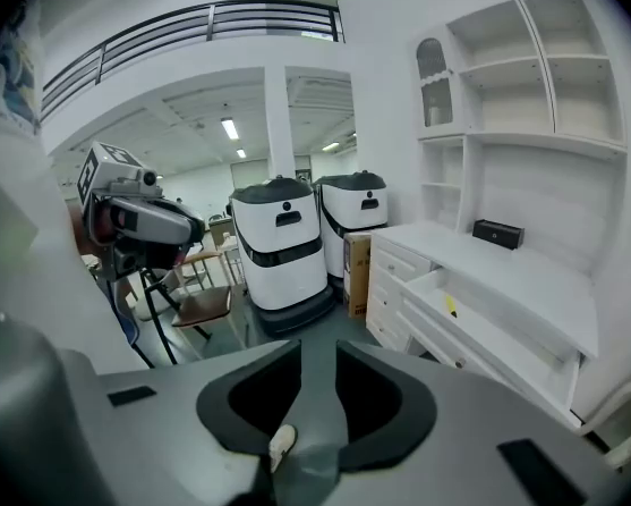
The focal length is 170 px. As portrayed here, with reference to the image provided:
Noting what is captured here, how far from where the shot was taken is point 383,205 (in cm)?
128.5

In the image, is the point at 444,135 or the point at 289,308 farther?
the point at 289,308

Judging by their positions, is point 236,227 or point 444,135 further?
point 236,227

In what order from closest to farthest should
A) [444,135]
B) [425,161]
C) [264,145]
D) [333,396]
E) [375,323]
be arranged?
[444,135]
[333,396]
[425,161]
[375,323]
[264,145]

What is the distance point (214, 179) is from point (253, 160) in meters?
1.339

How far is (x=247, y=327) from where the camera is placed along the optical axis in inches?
51.71

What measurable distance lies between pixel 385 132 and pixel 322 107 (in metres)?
2.225

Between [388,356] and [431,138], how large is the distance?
107.2 cm

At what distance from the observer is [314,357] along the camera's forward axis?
3.241ft

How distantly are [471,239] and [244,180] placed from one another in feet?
18.422

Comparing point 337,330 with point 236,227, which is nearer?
point 236,227

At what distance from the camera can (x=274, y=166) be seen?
1.639 meters

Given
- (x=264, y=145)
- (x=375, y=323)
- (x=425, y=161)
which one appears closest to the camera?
(x=425, y=161)

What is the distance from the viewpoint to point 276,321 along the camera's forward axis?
1112 millimetres

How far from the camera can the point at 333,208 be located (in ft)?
4.190

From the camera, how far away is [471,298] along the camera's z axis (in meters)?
0.433

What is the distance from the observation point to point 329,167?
4.989 metres

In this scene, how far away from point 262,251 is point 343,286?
0.690 m

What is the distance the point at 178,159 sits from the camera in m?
3.805

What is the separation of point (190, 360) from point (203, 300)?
52.6 cm

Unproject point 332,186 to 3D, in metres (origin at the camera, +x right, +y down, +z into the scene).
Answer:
(0.125, -0.498, 1.237)

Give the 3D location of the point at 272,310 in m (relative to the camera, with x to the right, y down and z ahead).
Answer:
(-0.304, 0.399, 1.144)

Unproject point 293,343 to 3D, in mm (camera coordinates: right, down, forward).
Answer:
(-15, 59, 104)
